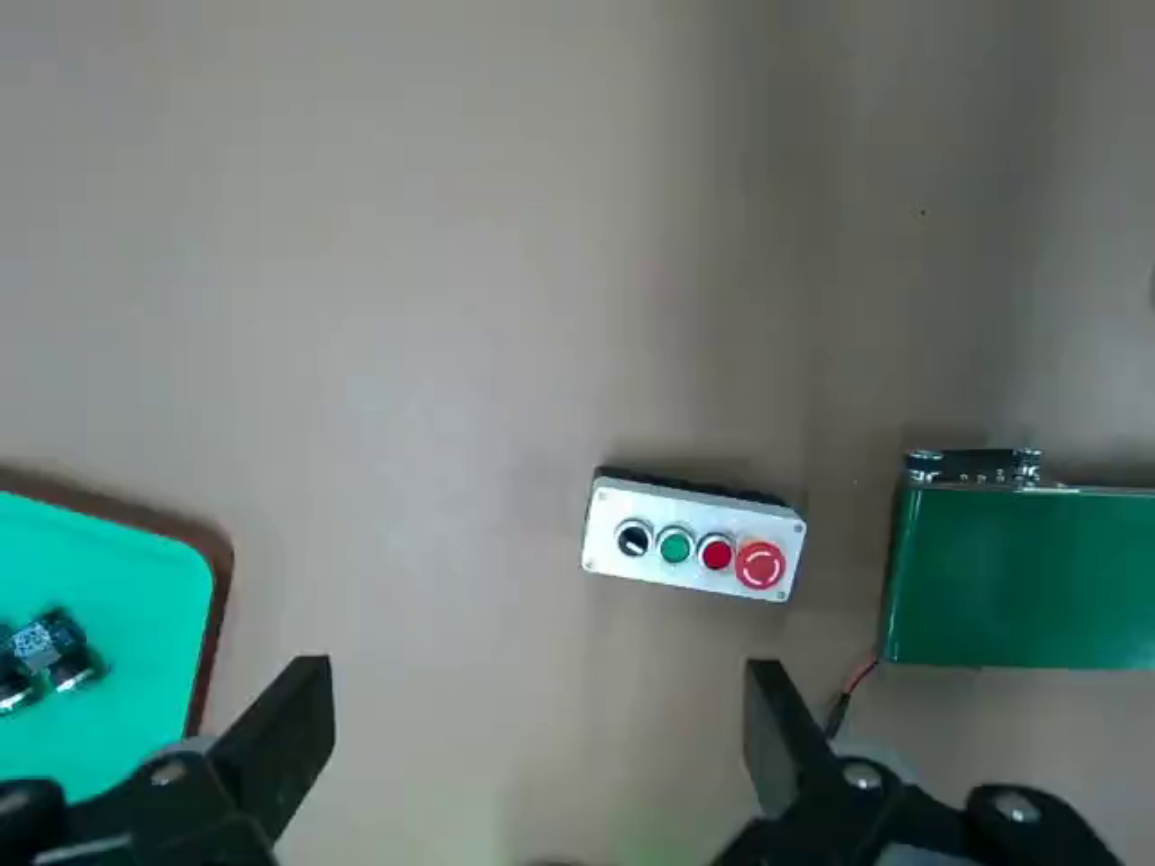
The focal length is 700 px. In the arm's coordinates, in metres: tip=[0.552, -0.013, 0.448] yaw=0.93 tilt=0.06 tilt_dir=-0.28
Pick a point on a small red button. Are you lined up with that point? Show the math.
Small red button: pixel (760, 567)
Spot straight below the gripper: (568, 406)
Offset right in the picture ≈ 0.149 m
Offset up in the picture ≈ -0.118 m
Picture right, in the arm's axes = (cos(yaw), sin(yaw)) = (cos(0.93), sin(0.93)) = (0.598, 0.802)
Picture up, in the arm's axes = (-sin(yaw), cos(yaw)) = (-0.802, 0.598)
Move = offset right * picture right + offset up * picture up = 0.149 * (0.598, 0.802) + (-0.118) * (-0.802, 0.598) = (0.184, 0.049) m
New position = tip + move = (0.552, -0.013) + (0.184, 0.049) = (0.736, 0.036) m
Distance to move = sqrt(0.184^2 + 0.049^2) = 0.190 m
Lined up (within 0.02 m)? 0.190 >= 0.02, so no
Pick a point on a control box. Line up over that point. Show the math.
Control box: pixel (656, 531)
Spot straight below the gripper: (568, 406)
Offset right in the picture ≈ 0.069 m
Offset up in the picture ≈ -0.092 m
Picture right, in the arm's axes = (cos(yaw), sin(yaw)) = (cos(0.93), sin(0.93)) = (0.598, 0.802)
Picture up, in the arm's axes = (-sin(yaw), cos(yaw)) = (-0.802, 0.598)
Move = offset right * picture right + offset up * picture up = 0.069 * (0.598, 0.802) + (-0.092) * (-0.802, 0.598) = (0.115, 0.000) m
New position = tip + move = (0.552, -0.013) + (0.115, 0.000) = (0.667, -0.013) m
Distance to move = sqrt(0.115^2 + 0.000^2) = 0.115 m
Lined up already (within 0.02 m)? 0.115 >= 0.02, so no
